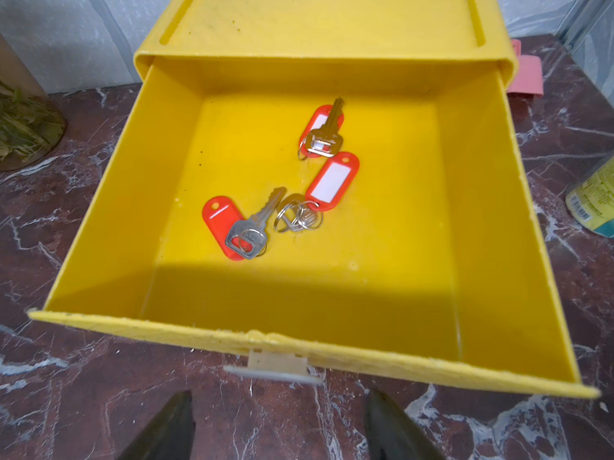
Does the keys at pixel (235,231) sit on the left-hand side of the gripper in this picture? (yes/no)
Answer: Yes.
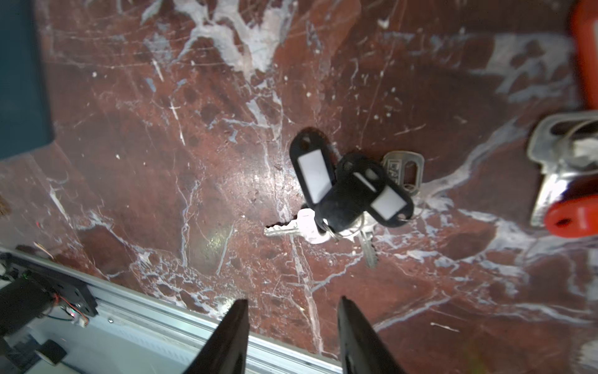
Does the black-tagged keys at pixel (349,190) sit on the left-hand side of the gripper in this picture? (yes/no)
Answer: No.
